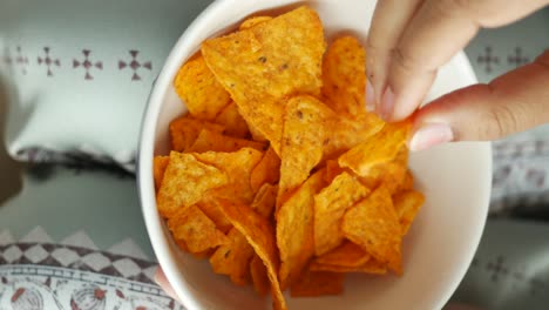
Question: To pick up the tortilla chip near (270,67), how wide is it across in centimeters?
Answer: 4.6 centimetres

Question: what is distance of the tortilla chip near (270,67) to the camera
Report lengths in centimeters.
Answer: I'd say 38.1 centimetres.

